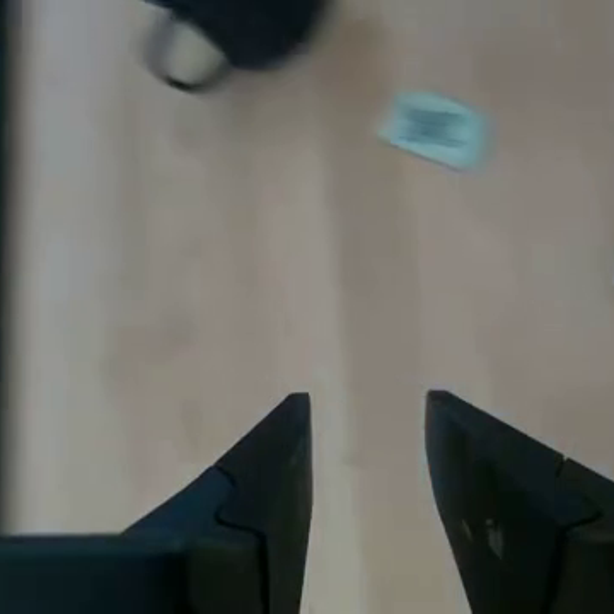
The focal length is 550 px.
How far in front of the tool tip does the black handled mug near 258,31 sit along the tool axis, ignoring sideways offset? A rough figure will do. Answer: 30 centimeters.
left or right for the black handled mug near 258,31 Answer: Left.
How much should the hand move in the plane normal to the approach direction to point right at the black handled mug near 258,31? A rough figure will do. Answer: Left: 5 centimeters, up: 10 centimeters.
